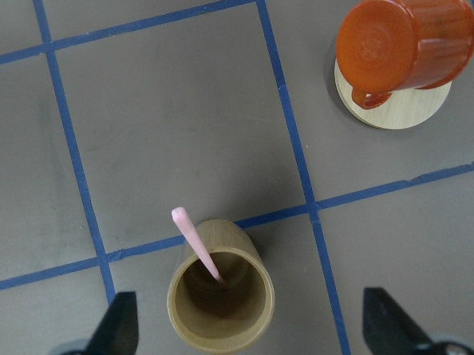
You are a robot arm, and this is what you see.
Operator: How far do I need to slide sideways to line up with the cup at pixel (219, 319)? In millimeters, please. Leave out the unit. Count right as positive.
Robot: -13
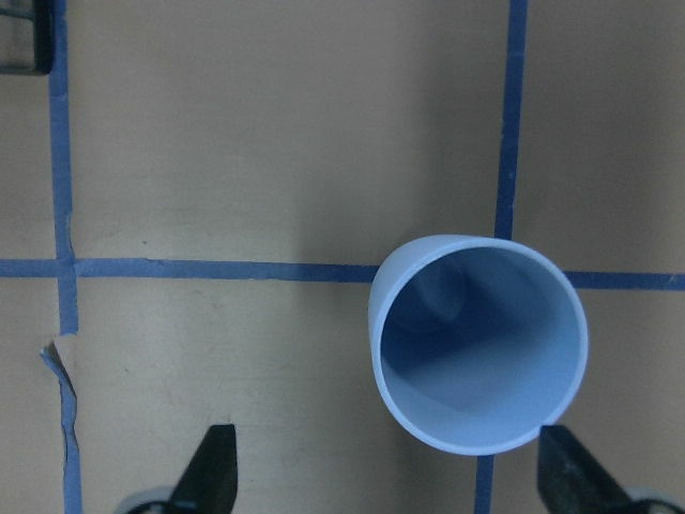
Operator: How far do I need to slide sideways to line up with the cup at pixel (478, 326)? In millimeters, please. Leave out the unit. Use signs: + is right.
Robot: 58
